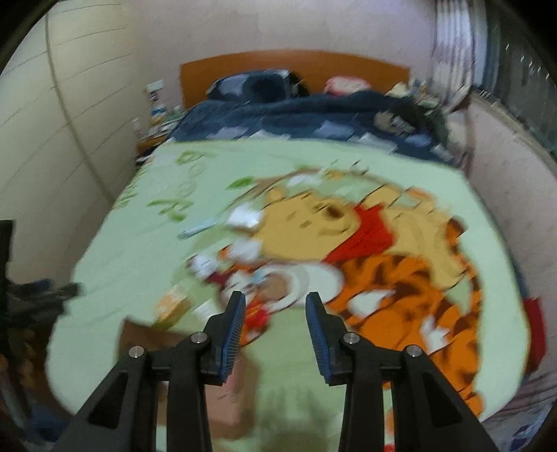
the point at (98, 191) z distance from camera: 1.056 metres.
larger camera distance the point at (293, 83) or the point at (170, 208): The point at (293, 83).
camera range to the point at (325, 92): 1.274 metres.
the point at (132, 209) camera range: 0.668 metres.
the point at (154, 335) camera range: 0.312 metres.
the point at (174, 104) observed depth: 1.465 metres.
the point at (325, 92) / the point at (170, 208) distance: 1.373 metres.
